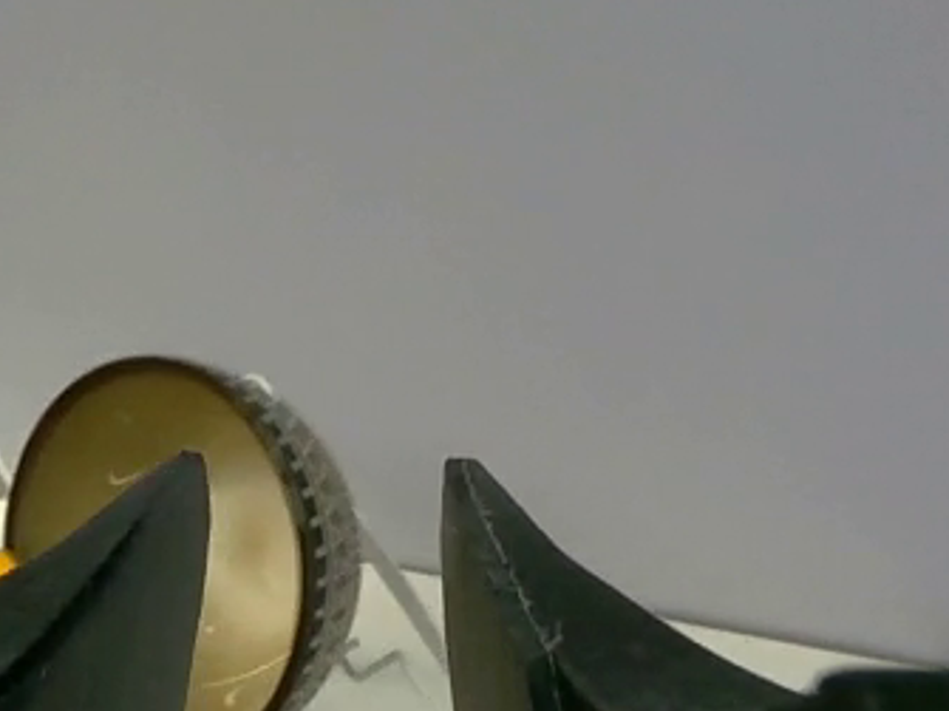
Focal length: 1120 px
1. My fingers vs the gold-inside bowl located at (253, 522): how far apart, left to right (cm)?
2.2 cm left
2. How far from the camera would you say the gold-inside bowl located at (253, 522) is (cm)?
27.9 cm
